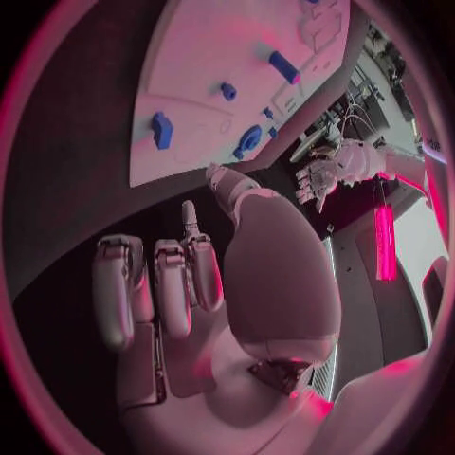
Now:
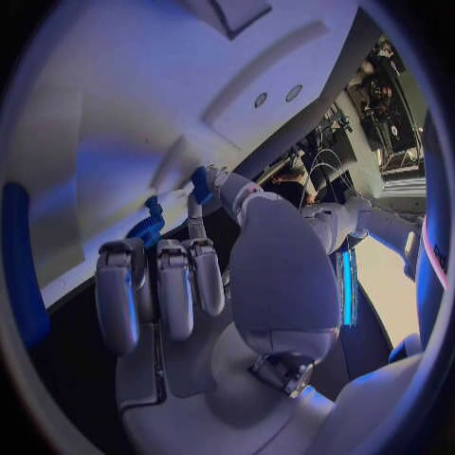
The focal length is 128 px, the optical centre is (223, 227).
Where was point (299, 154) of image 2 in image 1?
[334, 122]
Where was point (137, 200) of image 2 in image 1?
[264, 104]
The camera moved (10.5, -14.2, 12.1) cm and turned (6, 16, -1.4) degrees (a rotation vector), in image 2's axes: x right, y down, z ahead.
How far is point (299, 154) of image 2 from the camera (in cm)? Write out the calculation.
In image 1: (334, 122)
Lens distortion: too large to triangulate
Depth by eye ≈ 105.4 cm
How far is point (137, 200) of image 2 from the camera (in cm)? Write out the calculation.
In image 1: (264, 104)
Lens distortion: too large to triangulate
Depth by eye ≈ 10.5 cm
